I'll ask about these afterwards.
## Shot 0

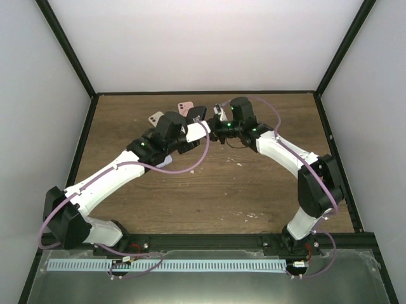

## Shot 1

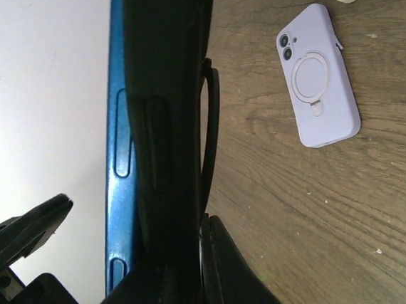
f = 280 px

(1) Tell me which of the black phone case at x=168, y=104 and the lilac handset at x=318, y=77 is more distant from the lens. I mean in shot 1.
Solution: The lilac handset.
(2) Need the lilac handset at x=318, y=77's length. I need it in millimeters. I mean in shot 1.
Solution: 151 millimeters.
